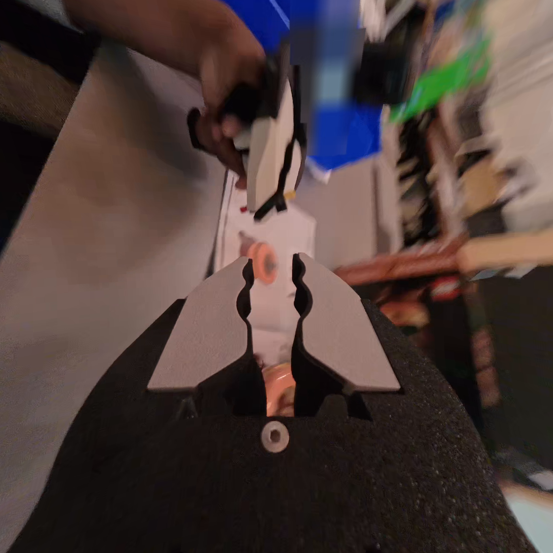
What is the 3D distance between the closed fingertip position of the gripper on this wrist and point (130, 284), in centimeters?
13.3

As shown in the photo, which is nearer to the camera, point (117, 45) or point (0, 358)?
point (0, 358)

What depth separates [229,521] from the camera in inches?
1.53

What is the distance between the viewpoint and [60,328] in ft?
0.529

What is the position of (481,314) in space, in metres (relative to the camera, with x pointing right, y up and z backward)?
(0.309, -0.058, -0.350)

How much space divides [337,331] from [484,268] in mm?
421

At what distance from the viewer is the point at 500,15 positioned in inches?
150.79

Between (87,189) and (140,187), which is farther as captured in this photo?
(140,187)

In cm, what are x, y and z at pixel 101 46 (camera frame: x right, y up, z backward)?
(-15.7, 20.7, -20.8)

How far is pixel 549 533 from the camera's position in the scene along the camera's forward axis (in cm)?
28.3

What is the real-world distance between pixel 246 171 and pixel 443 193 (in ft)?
6.477

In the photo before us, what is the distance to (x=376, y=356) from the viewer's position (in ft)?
0.234

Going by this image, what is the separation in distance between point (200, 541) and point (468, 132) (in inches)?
137.60

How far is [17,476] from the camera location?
0.453 ft

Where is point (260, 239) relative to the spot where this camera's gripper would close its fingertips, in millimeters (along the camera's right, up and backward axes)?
(-20, 39, -164)

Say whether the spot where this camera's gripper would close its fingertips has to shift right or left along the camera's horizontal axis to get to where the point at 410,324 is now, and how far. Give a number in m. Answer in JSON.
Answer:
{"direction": "right", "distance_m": 0.177}

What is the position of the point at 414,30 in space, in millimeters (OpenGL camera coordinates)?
(1446, 2565, -2423)

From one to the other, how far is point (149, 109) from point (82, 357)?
23.2 cm

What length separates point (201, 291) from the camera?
0.097m

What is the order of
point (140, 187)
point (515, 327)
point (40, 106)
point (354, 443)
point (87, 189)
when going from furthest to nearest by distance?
1. point (515, 327)
2. point (40, 106)
3. point (140, 187)
4. point (87, 189)
5. point (354, 443)

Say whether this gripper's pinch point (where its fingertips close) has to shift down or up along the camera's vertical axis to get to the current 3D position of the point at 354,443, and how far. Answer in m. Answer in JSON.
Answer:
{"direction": "down", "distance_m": 0.045}

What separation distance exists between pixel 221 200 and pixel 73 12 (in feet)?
0.601

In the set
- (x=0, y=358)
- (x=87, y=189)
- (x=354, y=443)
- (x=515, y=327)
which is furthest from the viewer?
(x=515, y=327)

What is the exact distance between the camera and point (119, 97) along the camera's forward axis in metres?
0.213

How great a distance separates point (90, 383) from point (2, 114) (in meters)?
0.299

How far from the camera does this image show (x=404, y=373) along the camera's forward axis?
6.6 cm
